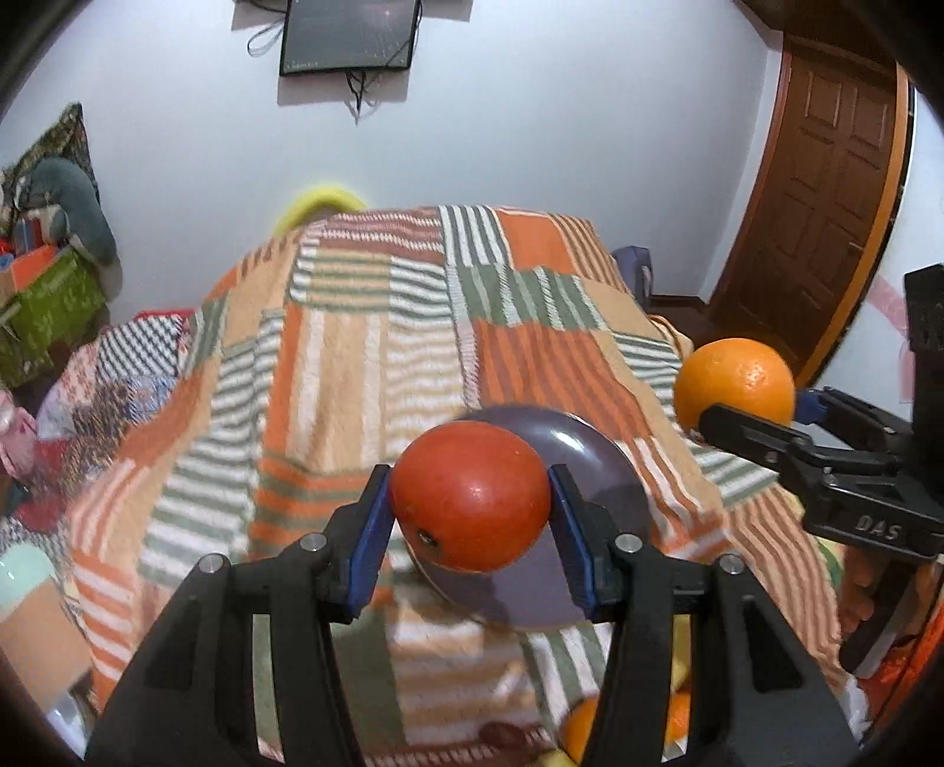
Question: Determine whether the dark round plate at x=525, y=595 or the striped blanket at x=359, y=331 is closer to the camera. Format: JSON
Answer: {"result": "dark round plate"}

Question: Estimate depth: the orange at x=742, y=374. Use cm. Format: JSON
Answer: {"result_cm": 13.0}

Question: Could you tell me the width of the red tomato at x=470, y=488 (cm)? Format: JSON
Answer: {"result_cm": 4.7}

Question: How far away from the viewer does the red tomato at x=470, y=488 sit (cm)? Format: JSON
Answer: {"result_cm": 9.4}

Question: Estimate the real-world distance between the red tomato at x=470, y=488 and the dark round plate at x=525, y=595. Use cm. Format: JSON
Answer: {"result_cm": 17.1}

